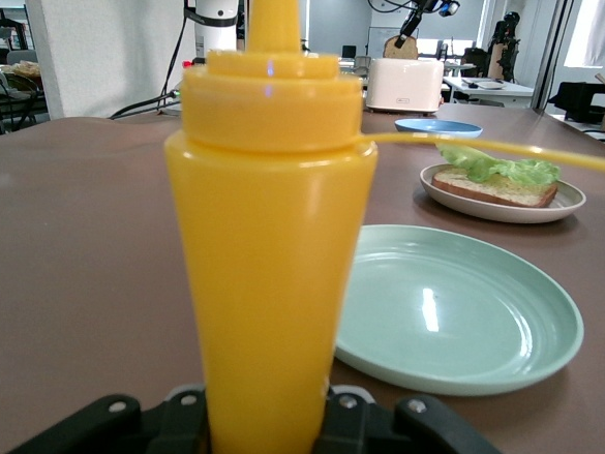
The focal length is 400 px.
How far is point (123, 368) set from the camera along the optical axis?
0.236m

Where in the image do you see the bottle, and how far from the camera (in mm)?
(269,255), 83 mm

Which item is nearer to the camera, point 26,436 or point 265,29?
point 265,29

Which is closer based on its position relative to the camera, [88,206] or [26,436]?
[26,436]

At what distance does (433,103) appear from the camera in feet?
4.075

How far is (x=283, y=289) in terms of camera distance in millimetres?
87

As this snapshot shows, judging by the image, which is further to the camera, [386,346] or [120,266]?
[120,266]

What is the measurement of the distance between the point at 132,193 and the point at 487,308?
427 mm

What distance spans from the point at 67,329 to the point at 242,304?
0.234 meters

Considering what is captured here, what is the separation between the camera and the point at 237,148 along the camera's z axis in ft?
0.251

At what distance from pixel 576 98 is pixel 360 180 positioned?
61.56 inches

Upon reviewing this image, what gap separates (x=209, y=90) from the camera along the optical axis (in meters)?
0.074

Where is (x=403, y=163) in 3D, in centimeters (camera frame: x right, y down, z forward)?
(17.7, -11.0, 69.8)

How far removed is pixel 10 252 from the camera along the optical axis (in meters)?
0.357

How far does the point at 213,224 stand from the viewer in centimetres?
8.3

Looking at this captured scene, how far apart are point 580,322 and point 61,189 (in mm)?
563

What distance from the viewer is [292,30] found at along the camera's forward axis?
0.078 meters

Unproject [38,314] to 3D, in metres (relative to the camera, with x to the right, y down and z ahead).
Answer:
(-0.186, 0.062, 0.279)
